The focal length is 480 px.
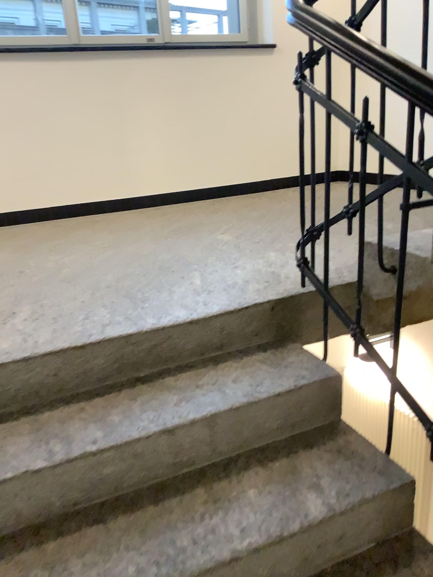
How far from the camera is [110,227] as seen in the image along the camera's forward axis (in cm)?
300

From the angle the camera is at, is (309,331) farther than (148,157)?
No

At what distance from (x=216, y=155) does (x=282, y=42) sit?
1027 mm

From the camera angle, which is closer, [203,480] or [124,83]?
[203,480]

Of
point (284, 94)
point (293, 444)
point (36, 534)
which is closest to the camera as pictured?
point (36, 534)

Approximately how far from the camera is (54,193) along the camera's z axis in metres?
3.34

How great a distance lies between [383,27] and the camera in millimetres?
3436

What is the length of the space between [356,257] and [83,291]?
1.01m

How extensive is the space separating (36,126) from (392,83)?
2710 mm

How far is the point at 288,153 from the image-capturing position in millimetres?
3957

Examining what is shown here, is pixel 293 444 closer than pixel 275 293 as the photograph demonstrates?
Yes

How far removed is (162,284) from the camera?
6.07ft

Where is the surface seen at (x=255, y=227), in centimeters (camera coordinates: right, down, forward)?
(22, -31, 268)

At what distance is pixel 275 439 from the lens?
1.38 metres

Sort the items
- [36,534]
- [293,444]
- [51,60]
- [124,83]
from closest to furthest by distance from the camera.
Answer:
[36,534]
[293,444]
[51,60]
[124,83]

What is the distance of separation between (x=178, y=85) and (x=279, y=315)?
2467 mm

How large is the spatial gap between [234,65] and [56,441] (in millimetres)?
3223

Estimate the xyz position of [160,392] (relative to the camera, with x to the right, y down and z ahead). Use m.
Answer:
(-0.16, 0.32, 1.38)

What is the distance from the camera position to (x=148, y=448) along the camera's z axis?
1.23 m

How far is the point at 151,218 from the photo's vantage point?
10.5 feet

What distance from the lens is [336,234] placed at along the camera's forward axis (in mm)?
2215

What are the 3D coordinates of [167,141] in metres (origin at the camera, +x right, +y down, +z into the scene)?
(-0.36, -1.05, 3.58)

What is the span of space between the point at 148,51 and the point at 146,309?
7.99 feet
